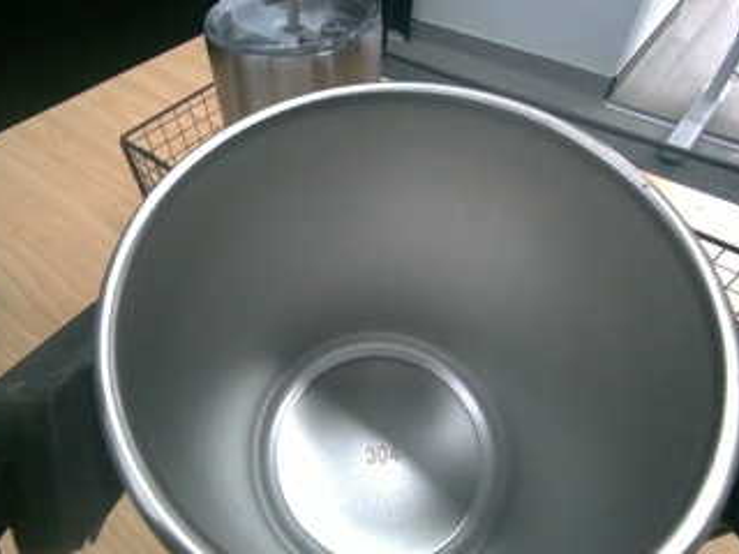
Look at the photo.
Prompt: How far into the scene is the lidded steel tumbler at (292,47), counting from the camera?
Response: 21.9 cm

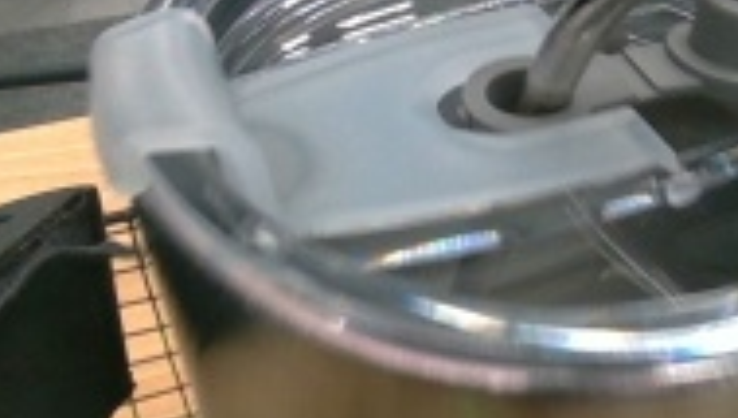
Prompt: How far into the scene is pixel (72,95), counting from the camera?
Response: 143.6 cm

